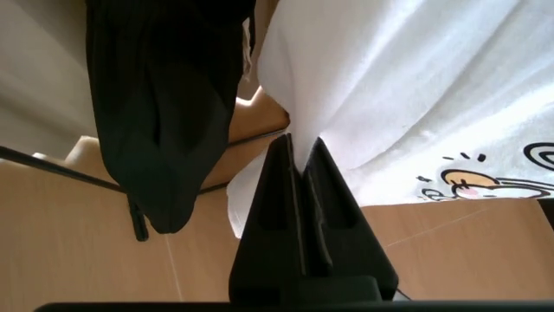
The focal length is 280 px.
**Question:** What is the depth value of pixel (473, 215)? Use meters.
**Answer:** 1.28 meters.

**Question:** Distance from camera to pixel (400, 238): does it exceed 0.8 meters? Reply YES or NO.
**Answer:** YES.

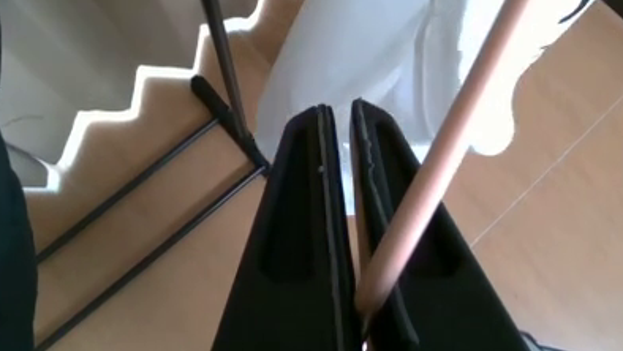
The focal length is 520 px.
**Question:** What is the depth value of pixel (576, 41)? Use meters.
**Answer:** 1.37 meters.

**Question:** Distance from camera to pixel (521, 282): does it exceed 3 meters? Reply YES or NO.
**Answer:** NO.

